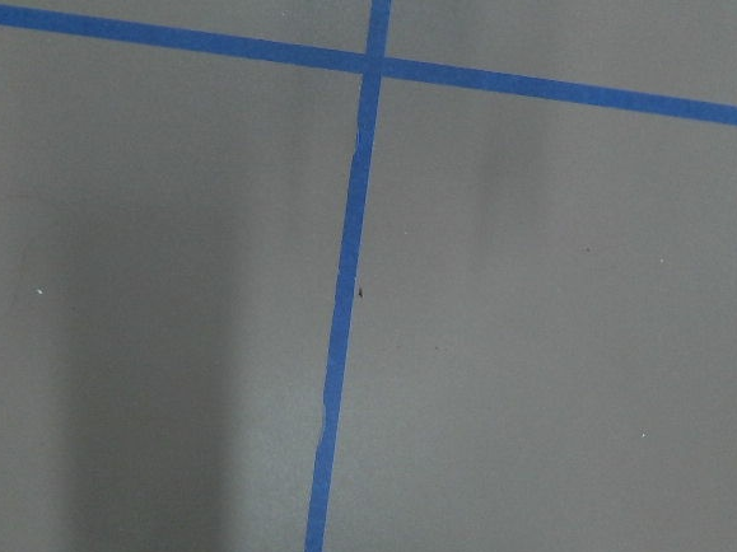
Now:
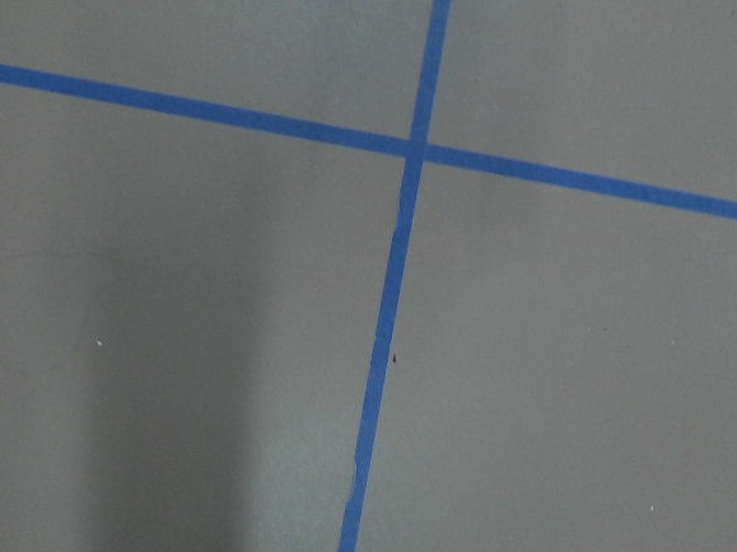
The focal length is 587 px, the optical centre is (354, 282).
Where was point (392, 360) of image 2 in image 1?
[358, 294]
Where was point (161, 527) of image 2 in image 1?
[124, 478]
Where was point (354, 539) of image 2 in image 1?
[327, 484]
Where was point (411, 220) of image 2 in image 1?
[372, 143]
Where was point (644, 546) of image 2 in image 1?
[632, 479]
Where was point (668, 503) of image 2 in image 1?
[657, 434]
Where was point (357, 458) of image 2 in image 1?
[326, 399]
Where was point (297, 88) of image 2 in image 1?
[240, 2]
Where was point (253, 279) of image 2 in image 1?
[205, 213]
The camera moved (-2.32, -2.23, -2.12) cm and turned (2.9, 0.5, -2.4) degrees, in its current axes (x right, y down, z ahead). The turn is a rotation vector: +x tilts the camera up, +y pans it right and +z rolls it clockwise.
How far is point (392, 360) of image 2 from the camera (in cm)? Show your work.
Match in image 1: (358, 294)
Lens distortion: small
With the camera's turn undone = (358, 294) rotated by (-2.9, -0.5, 2.4) degrees = (352, 324)
Parallax in x = 352 - 392 = -40 px
Pixels from centre = 352 - 354 = -2 px
Depth = (focal length · move right - pixels from centre · move ahead) / parallax = (587 · (-2.32) - (-2) · (-2.12)) / (-40) = (-1361.84 - 4.24) / (-40) = -1366.08 / (-40) = 34.2 cm
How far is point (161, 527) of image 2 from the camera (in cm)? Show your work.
Match in image 1: (124, 478)
Lens distortion: small
With the camera's turn undone = (124, 478) rotated by (-2.9, -0.5, 2.4) degrees = (105, 502)
Parallax in x = 105 - 161 = -56 px
Pixels from centre = 105 - 354 = -249 px
Depth = (focal length · move right - pixels from centre · move ahead) / parallax = (587 · (-2.32) - (-249) · (-2.12)) / (-56) = (-1361.84 - 527.88) / (-56) = -1889.72 / (-56) = 33.7 cm
